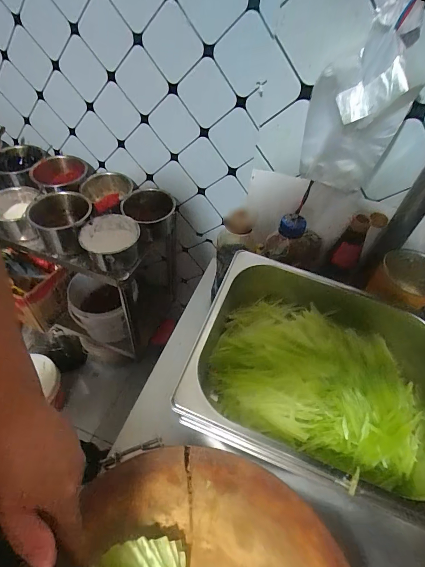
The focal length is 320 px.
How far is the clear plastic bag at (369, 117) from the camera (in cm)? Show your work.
Edges: (391, 28), (309, 180)
Physical span ≈ 23.8 cm
Apparent span = √((391 - 309)² + (180 - 28)²) = 173 px
Depth = focal length · physical span / apparent span = 320 · 23.8 / 173 = 44.0 cm
